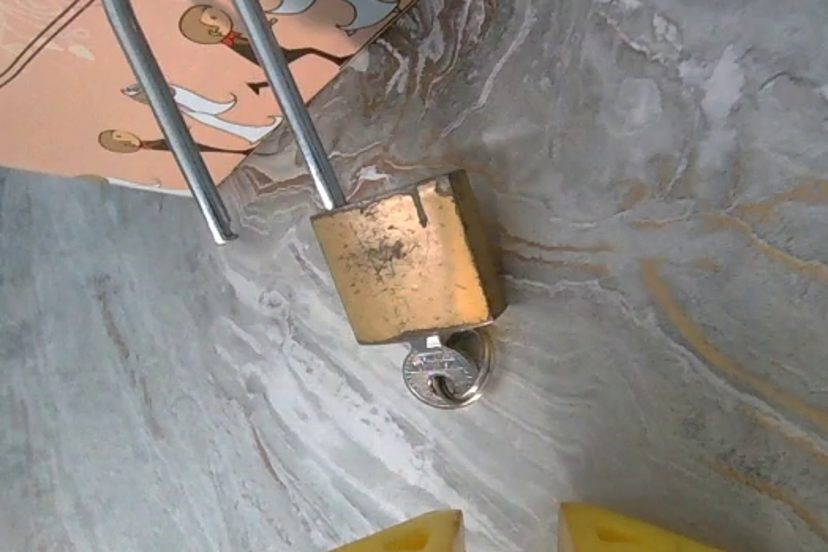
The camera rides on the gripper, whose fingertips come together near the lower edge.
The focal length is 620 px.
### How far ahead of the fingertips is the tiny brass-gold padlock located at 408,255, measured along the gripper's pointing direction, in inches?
About 1.1 in

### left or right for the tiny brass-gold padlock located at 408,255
Left

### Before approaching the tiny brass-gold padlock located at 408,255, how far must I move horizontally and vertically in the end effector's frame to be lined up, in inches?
Left 0.7 in, up 1.4 in

